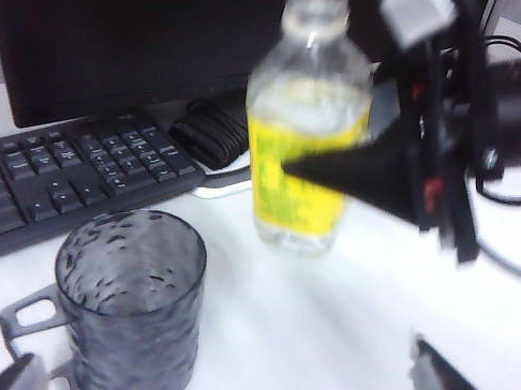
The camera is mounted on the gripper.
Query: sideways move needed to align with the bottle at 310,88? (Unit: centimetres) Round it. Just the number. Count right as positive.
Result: 3
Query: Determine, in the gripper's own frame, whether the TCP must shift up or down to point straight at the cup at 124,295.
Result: down
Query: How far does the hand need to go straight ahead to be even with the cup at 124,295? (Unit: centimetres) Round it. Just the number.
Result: 18
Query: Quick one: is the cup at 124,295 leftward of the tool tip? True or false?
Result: true
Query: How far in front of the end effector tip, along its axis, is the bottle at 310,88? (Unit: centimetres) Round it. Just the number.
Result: 17
